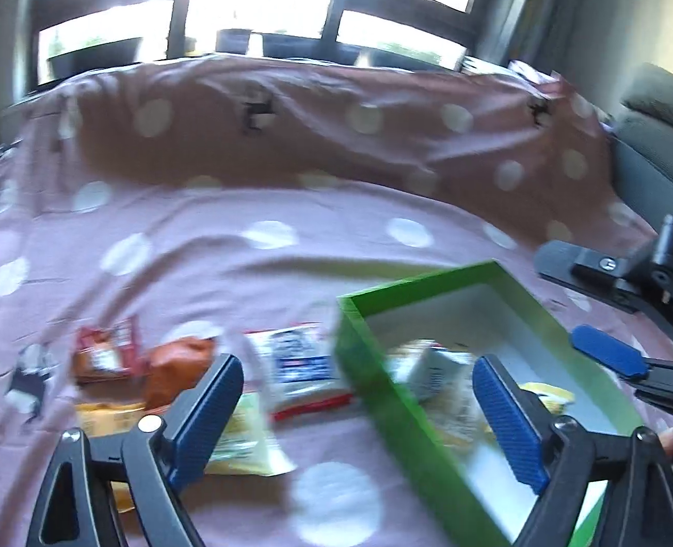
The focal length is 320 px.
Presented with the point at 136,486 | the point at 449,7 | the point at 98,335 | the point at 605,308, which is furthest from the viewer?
the point at 449,7

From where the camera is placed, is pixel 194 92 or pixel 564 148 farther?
pixel 564 148

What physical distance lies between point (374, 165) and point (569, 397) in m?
0.477

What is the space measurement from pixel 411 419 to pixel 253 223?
0.326m

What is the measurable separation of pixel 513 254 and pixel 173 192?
0.578 metres

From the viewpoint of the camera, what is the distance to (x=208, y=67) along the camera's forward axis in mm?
458

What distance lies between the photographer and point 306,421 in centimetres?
23.4

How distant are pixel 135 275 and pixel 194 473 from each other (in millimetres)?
301

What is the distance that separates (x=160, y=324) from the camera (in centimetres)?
27.7

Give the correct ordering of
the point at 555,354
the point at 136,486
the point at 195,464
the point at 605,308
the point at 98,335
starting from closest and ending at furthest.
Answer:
1. the point at 136,486
2. the point at 195,464
3. the point at 98,335
4. the point at 555,354
5. the point at 605,308

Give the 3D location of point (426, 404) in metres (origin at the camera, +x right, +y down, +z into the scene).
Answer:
(0.074, 0.110, 0.242)

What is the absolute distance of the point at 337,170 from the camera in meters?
0.545

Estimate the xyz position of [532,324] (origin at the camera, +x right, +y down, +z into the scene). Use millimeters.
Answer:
(210, 55, 292)

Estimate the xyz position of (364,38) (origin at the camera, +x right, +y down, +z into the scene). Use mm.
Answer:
(93, -967, 1045)

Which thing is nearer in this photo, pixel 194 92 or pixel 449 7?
pixel 194 92

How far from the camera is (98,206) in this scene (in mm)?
385

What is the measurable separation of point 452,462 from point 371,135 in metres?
0.539

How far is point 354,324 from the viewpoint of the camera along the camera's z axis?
0.233 m

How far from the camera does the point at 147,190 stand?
435 millimetres

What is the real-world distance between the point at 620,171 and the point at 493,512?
856 millimetres

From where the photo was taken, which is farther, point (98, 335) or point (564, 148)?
point (564, 148)

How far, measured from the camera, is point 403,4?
0.900 meters

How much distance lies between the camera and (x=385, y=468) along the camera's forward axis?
0.210 m
